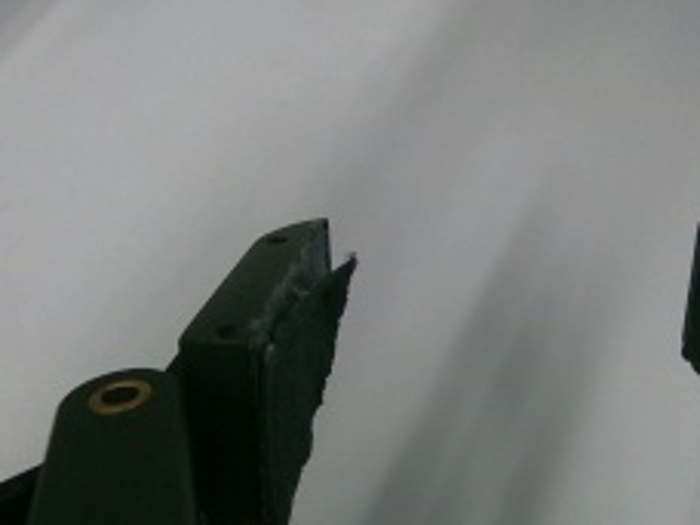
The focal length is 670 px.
Need depth of the spot at pixel (176, 121) from the camera.
20.6 centimeters, roughly.
What's the additional depth of the spot at pixel (575, 296) compared with the spot at pixel (265, 458)?
My estimate is 10.1 centimeters.
How far back from the lens is the spot at pixel (348, 342)?
Looks like 17.7 centimeters.
